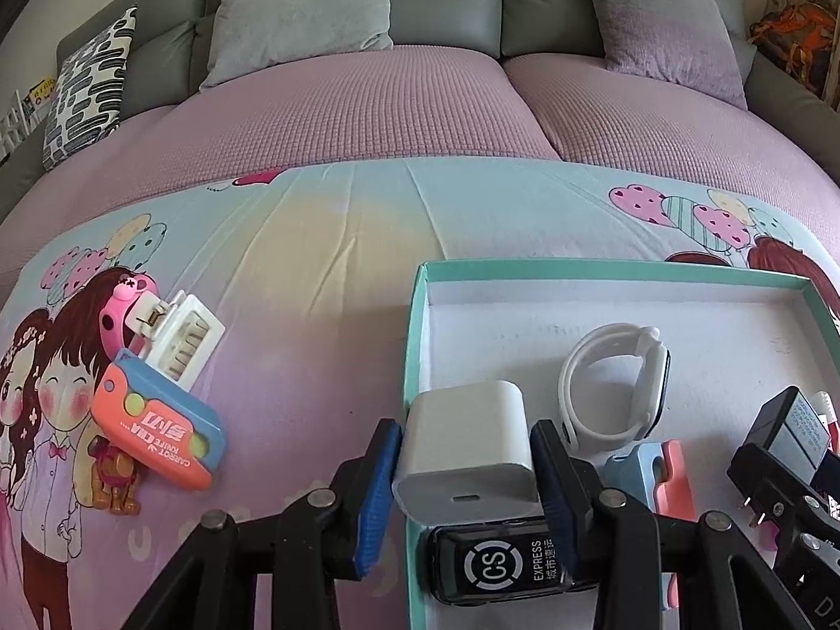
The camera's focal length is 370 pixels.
closer one (the white charger located at (463, 468), the cartoon-print sheet located at (306, 260)) = white charger
breadth of the white charger located at (463, 468) (cm) = 4
Euclidean distance the white charger located at (463, 468) to the cartoon-print sheet located at (306, 260) (cm) = 17
